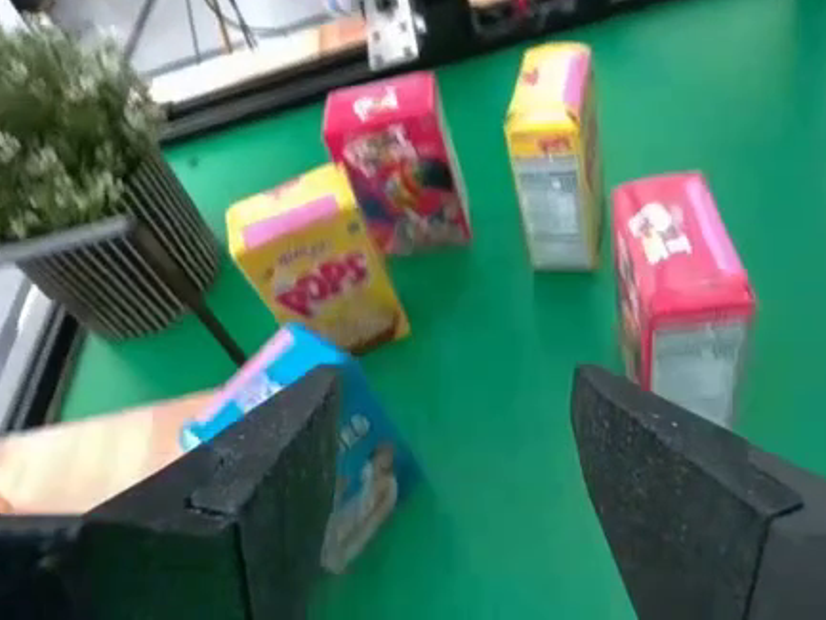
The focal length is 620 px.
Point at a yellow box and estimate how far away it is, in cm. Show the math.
Position in the image: (309, 260)
Edges: (260, 294), (375, 246)
Size in the image = sqrt((375 - 260)^2 + (294 - 246)^2) = 125 px
Physical size: about 7.1 cm
Depth = focal length * physical size / size in the image = 620 * 7.1 / 125 = 35.2 cm
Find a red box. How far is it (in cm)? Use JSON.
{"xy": [386, 132], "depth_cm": 38.3}
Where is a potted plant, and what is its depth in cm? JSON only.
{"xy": [18, 111], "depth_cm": 36.3}
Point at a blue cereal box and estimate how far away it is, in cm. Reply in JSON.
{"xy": [378, 468], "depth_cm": 31.1}
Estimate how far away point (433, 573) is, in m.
0.314
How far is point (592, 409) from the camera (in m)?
0.097
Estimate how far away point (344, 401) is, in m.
0.273
